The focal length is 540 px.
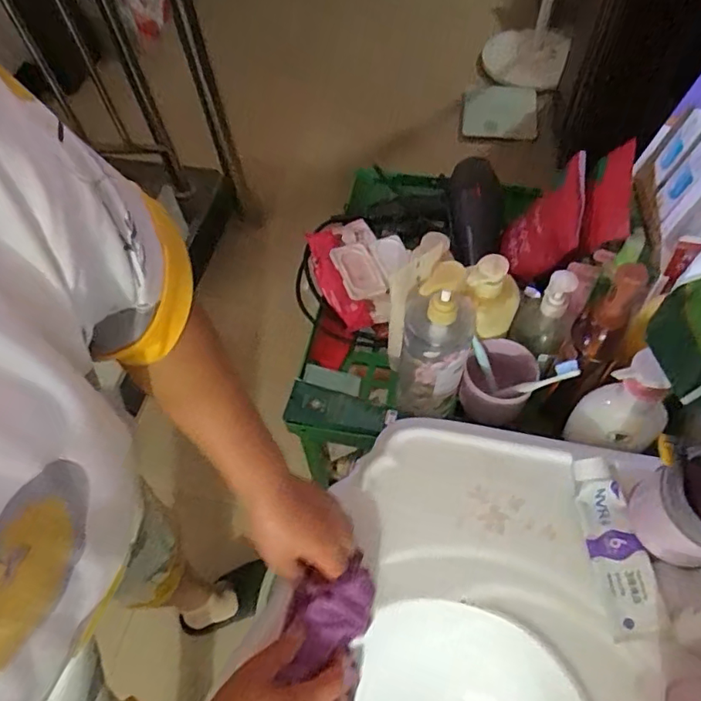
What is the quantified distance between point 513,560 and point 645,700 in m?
0.152

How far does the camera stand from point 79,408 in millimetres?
315

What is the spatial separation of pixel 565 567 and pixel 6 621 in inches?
18.40

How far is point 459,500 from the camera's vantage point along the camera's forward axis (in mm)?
580

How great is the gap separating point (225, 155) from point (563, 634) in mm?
1502

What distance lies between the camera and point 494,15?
2391 mm

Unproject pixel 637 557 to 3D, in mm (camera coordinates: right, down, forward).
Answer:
(277, 200, 522)

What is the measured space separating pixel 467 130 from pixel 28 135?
82.95 inches

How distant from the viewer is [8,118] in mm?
259

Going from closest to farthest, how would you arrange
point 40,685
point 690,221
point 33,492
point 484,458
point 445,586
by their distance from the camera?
point 33,492 < point 40,685 < point 445,586 < point 484,458 < point 690,221

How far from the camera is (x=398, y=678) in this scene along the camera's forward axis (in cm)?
55.8

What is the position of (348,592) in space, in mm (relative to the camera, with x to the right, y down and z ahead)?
(-2, 219, 488)

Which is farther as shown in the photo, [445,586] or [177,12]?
[177,12]

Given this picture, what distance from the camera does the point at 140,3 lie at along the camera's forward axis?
7.140ft

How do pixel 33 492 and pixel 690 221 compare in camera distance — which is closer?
pixel 33 492

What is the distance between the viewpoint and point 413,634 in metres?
0.541

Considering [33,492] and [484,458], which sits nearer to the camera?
[33,492]

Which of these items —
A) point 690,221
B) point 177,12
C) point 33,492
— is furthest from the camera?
point 177,12

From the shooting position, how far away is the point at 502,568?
53.5 cm

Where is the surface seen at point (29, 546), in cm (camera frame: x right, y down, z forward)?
(-16.9, 10.4, 28.5)

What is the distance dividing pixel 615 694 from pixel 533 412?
0.364 meters

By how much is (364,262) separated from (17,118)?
1.943 feet

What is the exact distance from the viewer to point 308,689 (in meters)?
0.442
